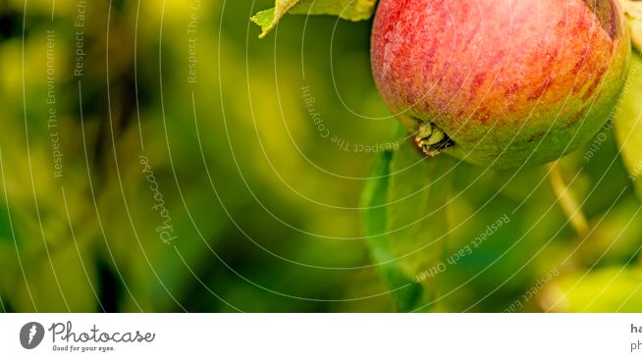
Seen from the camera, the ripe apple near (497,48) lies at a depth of 12.5 in.
